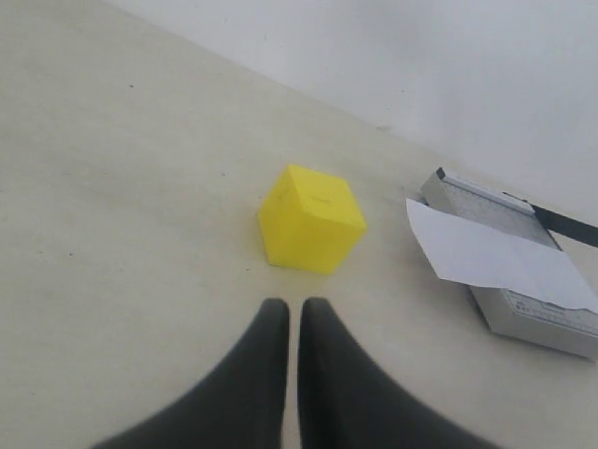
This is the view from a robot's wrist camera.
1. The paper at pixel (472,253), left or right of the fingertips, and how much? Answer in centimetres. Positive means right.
18.7
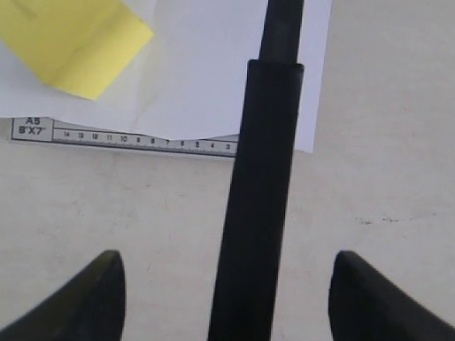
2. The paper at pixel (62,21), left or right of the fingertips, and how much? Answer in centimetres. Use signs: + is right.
-8.8
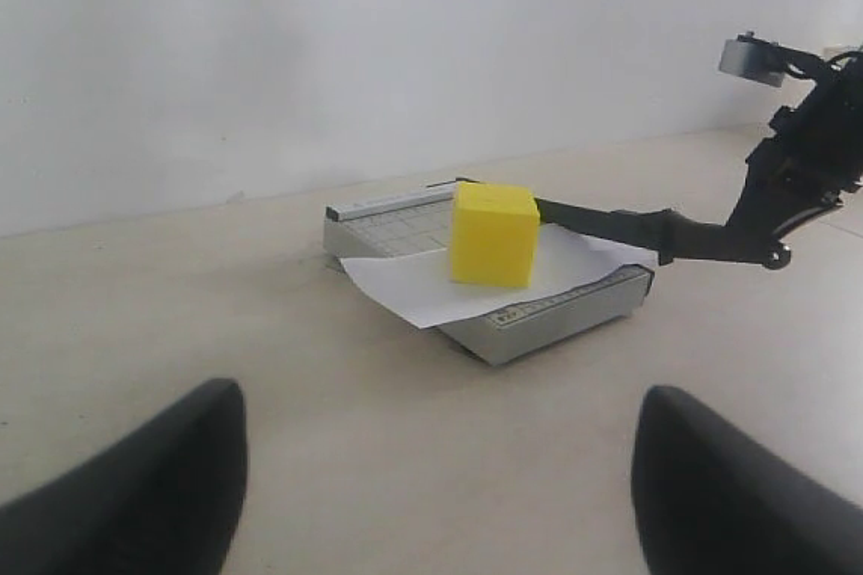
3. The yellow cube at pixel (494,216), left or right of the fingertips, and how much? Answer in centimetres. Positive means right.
4.2
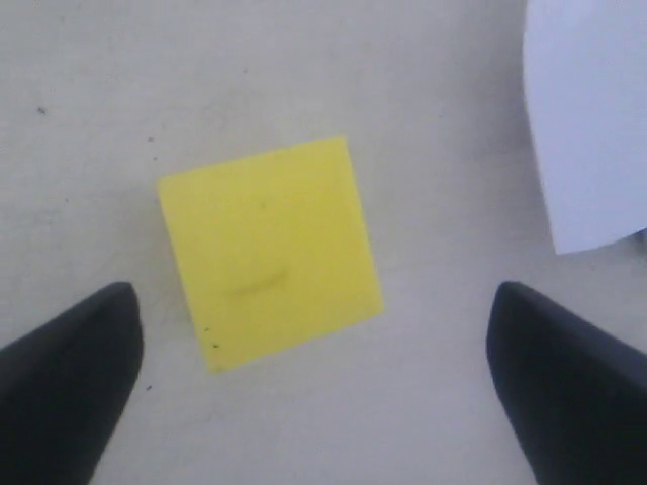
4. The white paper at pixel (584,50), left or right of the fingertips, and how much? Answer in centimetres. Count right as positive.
11.8
